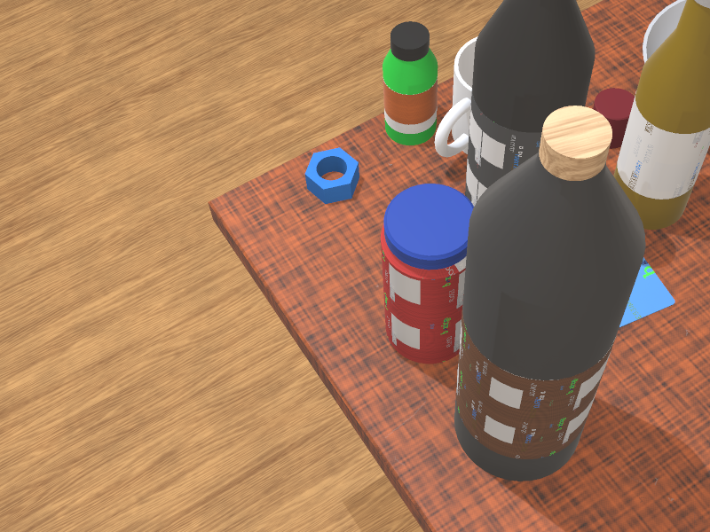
Let me know whether the point at <461, 255> is farther from the camera than 80 centimeters.
A: No
B: Yes
A
Looking at this photo, what's the depth of the point at <225, 41>?
A: 384.3 centimeters
B: 178.8 centimeters
B
Please determine how far apart the nut at <332, 164> and the jar at <425, 270> are.
A: 12.7 centimeters
B: 22.5 centimeters
B
Tell me how far into the scene the nut at <332, 164> sits, measured from the camera.
A: 313.5 centimeters
B: 41.3 centimeters
C: 159.5 centimeters
D: 81.1 centimeters
D
In this picture, how far from the camera is the jar at <425, 270>?
A: 61.3 centimeters
B: 34.9 centimeters
C: 107.7 centimeters
D: 19.9 centimeters
A
